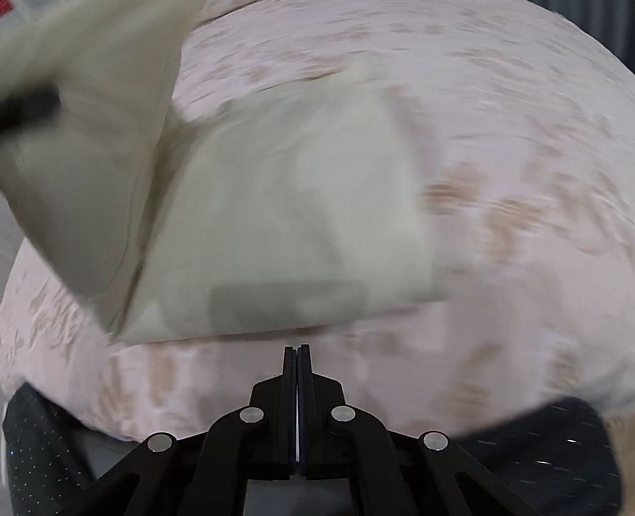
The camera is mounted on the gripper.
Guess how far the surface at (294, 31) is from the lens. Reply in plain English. Close to 543 millimeters.
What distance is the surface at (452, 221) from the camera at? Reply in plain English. Looks like 210 millimeters.
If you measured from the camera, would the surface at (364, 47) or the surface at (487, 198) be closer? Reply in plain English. The surface at (487, 198) is closer.
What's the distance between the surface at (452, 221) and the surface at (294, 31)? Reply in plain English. The distance is about 630 millimeters.
